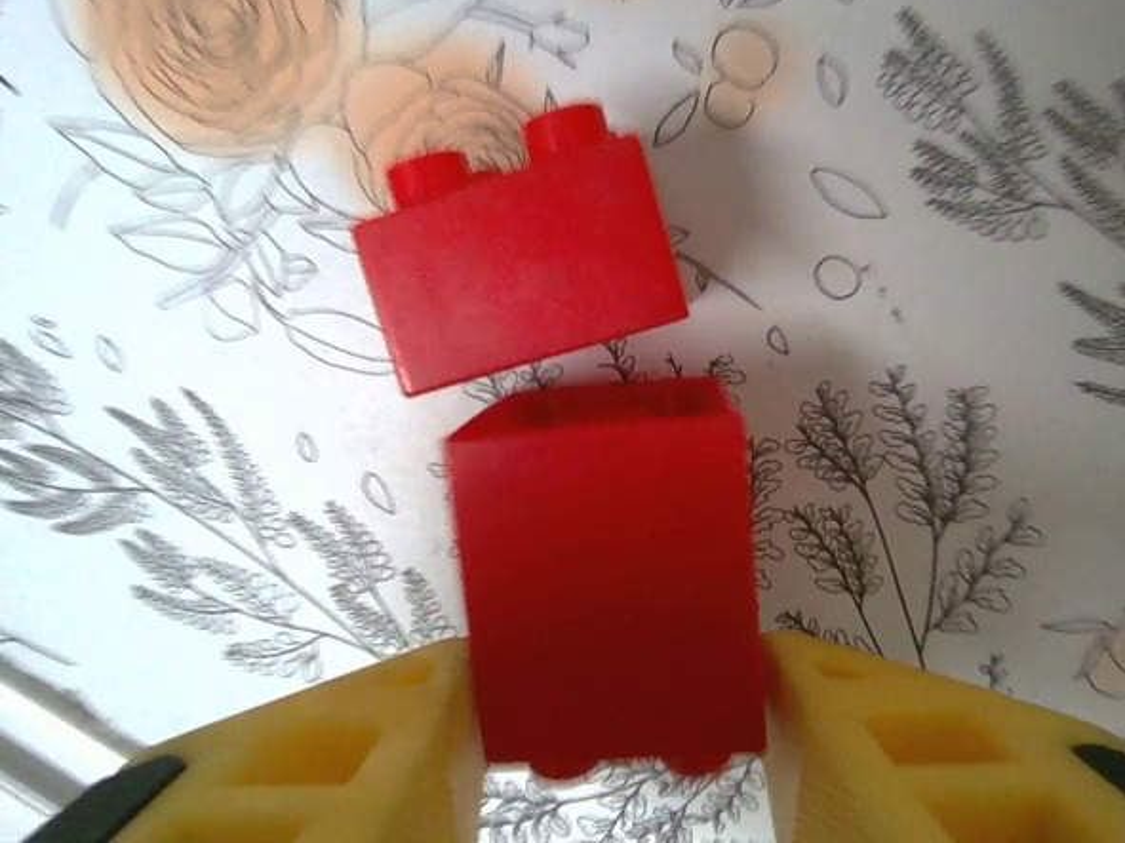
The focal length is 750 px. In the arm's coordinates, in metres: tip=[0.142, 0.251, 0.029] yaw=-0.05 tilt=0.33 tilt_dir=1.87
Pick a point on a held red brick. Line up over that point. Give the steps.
Held red brick: pixel (606, 577)
Spot straight below the gripper: (624, 668)
Offset right in the image: about 0.000 m
Offset up in the image: about 0.016 m
Image right, in the arm's axes = (cos(yaw), sin(yaw)) = (cos(-0.05), sin(-0.05)) = (0.999, -0.050)
Image up, in the arm's axes = (-sin(yaw), cos(yaw)) = (0.050, 0.999)
Move = offset right * image right + offset up * image up = 0.000 * (0.999, -0.050) + 0.016 * (0.050, 0.999) = (0.001, 0.016) m
New position = tip + move = (0.142, 0.251) + (0.001, 0.016) = (0.143, 0.267) m
Length of the move = sqrt(0.001^2 + 0.016^2) = 0.016 m
Lined up before moving (within 0.02 m)? 0.016 < 0.02, so yes
